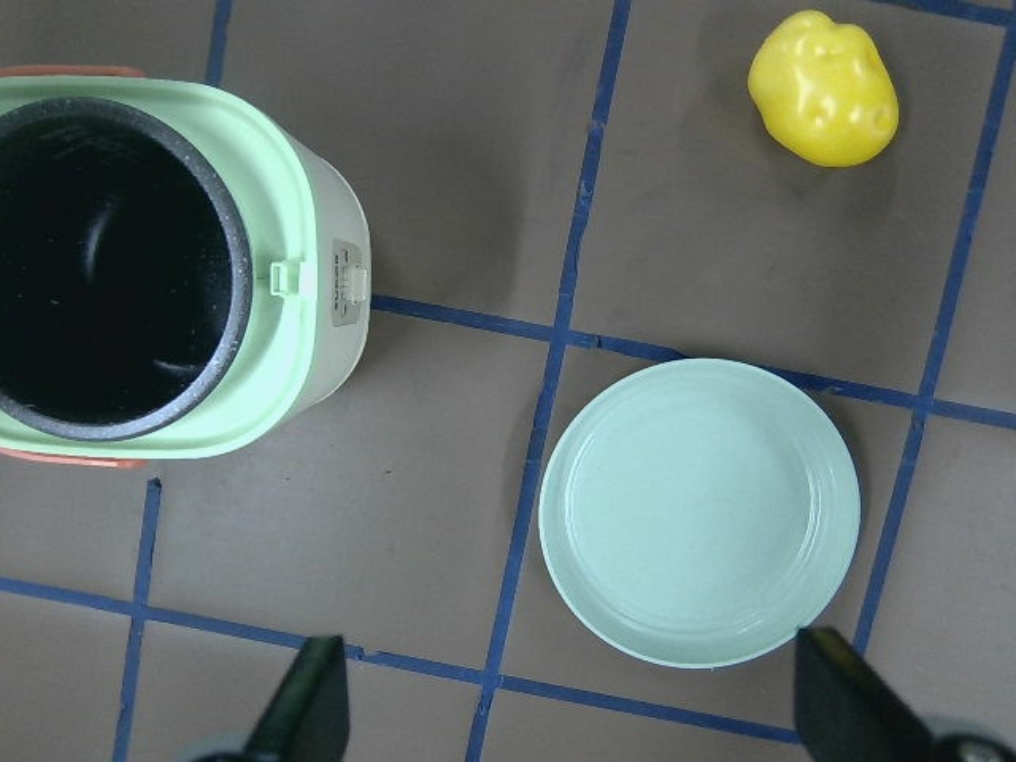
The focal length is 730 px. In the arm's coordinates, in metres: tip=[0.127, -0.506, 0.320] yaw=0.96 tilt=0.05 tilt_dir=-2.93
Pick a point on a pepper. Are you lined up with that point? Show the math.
Pepper: at (823, 89)
Spot straight below the gripper: (550, 439)
Error right in the picture ≈ 0.154 m
Error up in the picture ≈ 0.203 m
Picture right, in the arm's axes = (cos(yaw), sin(yaw)) = (cos(0.96), sin(0.96)) = (0.574, 0.819)
Picture up, in the arm's axes = (-sin(yaw), cos(yaw)) = (-0.819, 0.574)
Move = error right · picture right + error up · picture up = 0.154 · (0.574, 0.819) + 0.203 · (-0.819, 0.574) = (-0.078, 0.243) m
New position = tip + move = (0.127, -0.506) + (-0.078, 0.243) = (0.049, -0.263) m
Distance to move = √((-0.078)² + 0.243²) = 0.255 m
Lined up (within 0.02 m)? 0.255 ≥ 0.02, so no
